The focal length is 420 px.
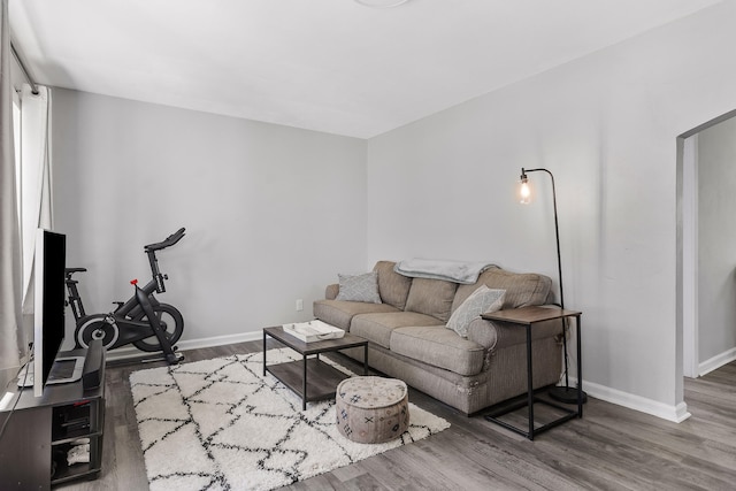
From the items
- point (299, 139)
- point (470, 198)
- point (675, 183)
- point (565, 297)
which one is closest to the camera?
point (675, 183)

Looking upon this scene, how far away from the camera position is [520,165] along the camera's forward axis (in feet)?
11.8

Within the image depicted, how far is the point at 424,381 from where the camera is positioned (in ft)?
9.89

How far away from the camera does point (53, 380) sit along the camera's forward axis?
2.23 metres

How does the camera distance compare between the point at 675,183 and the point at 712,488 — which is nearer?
the point at 712,488

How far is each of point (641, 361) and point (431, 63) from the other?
105 inches

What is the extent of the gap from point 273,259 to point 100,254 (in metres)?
1.73

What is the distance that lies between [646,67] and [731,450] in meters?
2.40

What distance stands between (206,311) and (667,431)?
411 centimetres

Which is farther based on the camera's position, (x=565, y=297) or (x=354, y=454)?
(x=565, y=297)

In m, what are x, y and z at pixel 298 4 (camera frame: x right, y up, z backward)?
(-0.41, 1.43, -2.46)

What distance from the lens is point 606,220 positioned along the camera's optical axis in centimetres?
303

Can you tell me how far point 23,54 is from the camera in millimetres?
3143

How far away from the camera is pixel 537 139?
347 cm

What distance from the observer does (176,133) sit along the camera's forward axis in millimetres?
4371

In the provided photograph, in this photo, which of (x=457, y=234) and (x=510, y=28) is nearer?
(x=510, y=28)

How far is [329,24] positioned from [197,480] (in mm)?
2719

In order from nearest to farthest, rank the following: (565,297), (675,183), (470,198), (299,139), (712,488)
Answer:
1. (712,488)
2. (675,183)
3. (565,297)
4. (470,198)
5. (299,139)

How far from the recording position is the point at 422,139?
4699 millimetres

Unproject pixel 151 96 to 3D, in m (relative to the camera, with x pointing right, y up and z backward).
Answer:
(-2.11, 1.45, -4.05)

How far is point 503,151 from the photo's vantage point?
3766mm

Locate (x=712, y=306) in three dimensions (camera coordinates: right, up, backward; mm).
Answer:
(3109, -550, -3764)

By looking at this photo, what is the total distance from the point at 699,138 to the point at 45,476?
5027 mm
